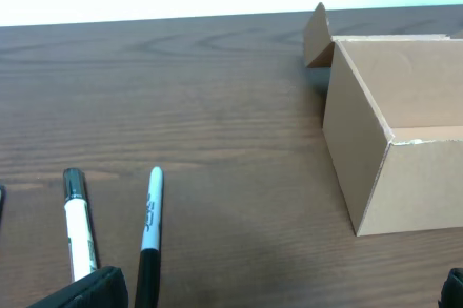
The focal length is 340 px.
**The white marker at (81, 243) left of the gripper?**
Yes.

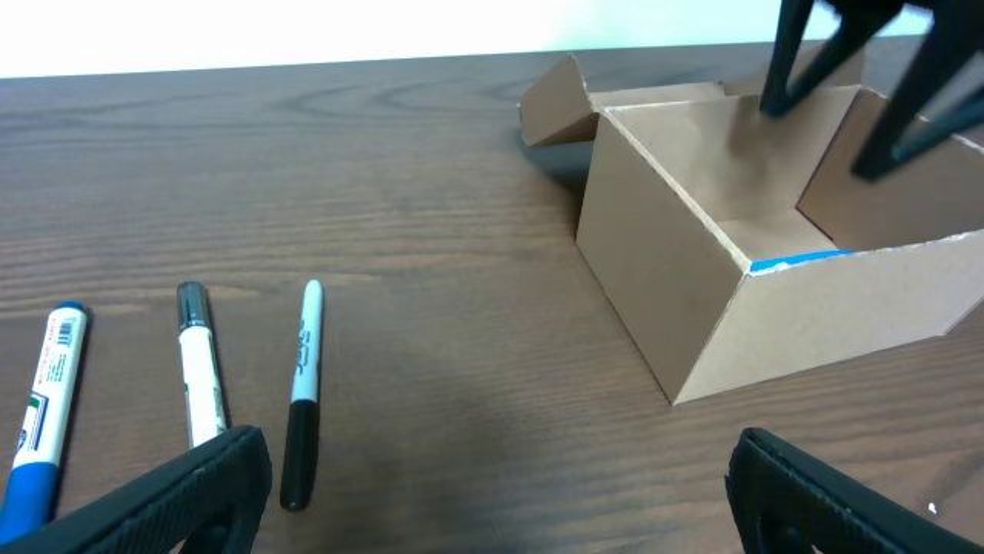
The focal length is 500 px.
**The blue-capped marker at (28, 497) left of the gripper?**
Yes.

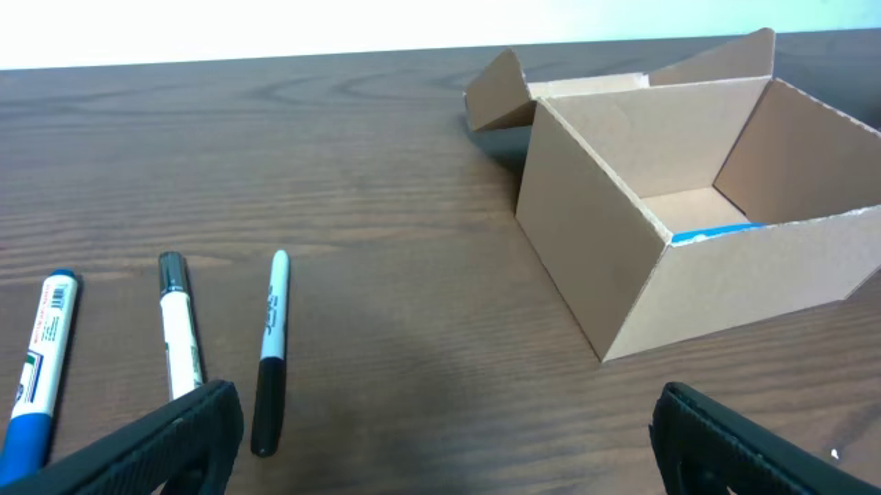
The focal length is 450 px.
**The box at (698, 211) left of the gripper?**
No.

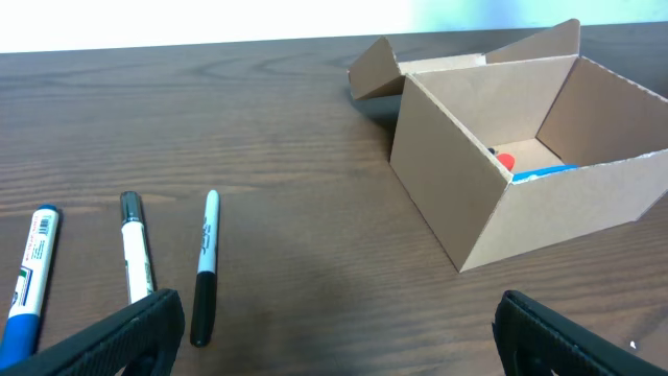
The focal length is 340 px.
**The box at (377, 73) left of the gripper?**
No.

